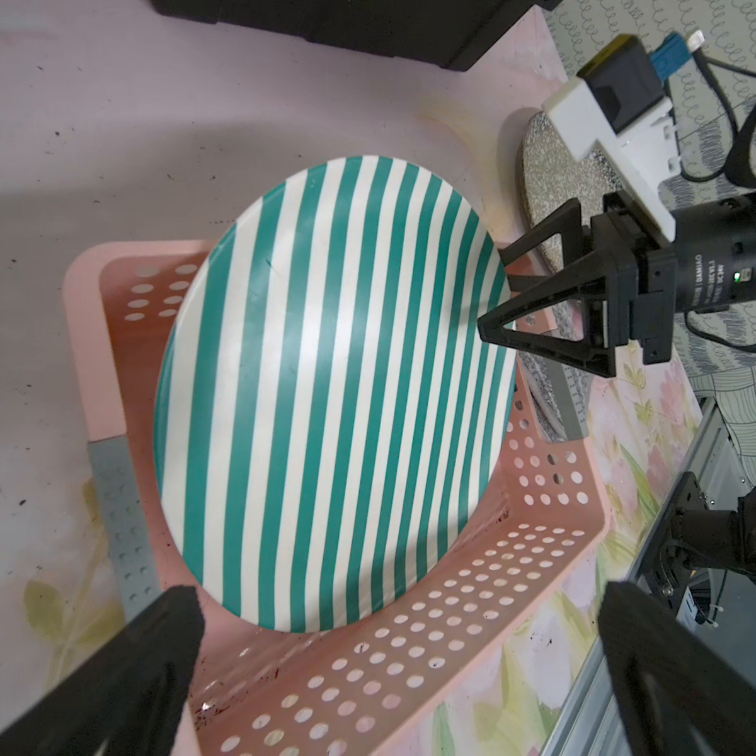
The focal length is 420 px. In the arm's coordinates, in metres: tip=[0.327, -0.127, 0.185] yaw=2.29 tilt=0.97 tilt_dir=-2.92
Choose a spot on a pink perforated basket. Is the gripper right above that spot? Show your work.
Pink perforated basket: at (285, 702)
Spot straight below the gripper: (242, 568)
Offset right in the picture ≈ 0.032 m
Offset up in the picture ≈ -0.059 m
Picture right, in the arm's axes = (cos(yaw), sin(yaw)) = (cos(2.29), sin(2.29)) = (-0.659, 0.752)
Picture up, in the arm's axes = (-sin(yaw), cos(yaw)) = (-0.752, -0.659)
Move = offset right × picture right + offset up × picture up = 0.032 × (-0.659, 0.752) + (-0.059) × (-0.752, -0.659) = (0.023, 0.063) m
New position = tip + move = (0.327, -0.127) + (0.023, 0.063) = (0.350, -0.064) m
Distance to move = √(0.023² + 0.063²) = 0.067 m
Lined up (within 0.02 m)? 0.067 ≥ 0.02, so no
